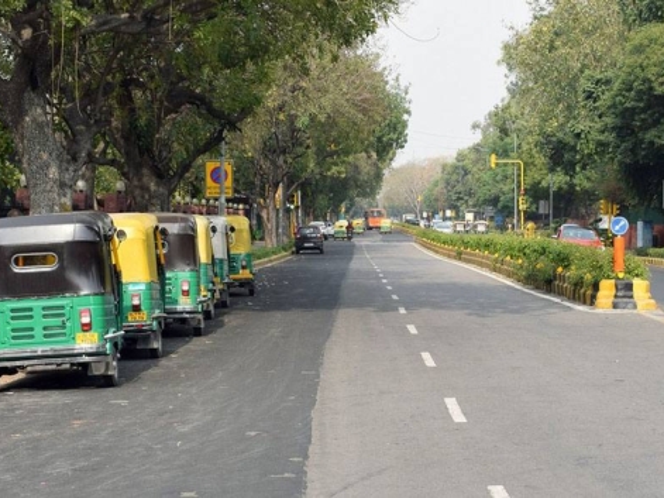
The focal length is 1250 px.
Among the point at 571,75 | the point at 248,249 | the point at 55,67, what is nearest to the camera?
the point at 55,67

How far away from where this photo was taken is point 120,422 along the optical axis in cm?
1277

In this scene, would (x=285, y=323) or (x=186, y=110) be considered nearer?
(x=285, y=323)

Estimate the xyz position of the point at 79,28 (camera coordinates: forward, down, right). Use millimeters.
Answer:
(23638, -4149, -4760)

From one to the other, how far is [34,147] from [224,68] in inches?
238

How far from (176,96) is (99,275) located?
2030cm

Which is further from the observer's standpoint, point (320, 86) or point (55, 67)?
point (320, 86)

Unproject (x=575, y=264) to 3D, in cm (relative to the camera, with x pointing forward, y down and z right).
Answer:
(2892, 36, 568)

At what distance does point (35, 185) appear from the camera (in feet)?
80.1

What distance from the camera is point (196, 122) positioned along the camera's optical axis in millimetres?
40588

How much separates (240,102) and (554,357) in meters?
18.4

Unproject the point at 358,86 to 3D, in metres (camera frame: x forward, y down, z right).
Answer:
(58.39, -7.60, 1.26)

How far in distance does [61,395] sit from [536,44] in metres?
60.8

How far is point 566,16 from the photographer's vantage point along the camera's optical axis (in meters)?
72.4

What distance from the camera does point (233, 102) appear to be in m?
34.5

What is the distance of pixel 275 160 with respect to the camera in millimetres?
68345

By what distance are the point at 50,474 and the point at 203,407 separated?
383 cm

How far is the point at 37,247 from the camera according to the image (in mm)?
15767

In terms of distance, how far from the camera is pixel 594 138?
6347 cm

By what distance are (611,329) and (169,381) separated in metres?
9.45

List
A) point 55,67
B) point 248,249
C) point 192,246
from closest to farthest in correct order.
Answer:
1. point 192,246
2. point 55,67
3. point 248,249

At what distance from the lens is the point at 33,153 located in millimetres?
24399
